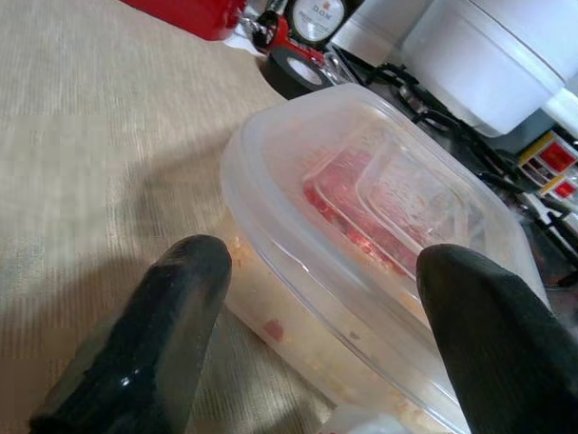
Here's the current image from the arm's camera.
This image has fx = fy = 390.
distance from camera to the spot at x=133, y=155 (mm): 174
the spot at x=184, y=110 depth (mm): 222
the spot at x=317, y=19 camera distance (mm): 427
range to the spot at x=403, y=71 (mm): 502
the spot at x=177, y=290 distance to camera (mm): 69
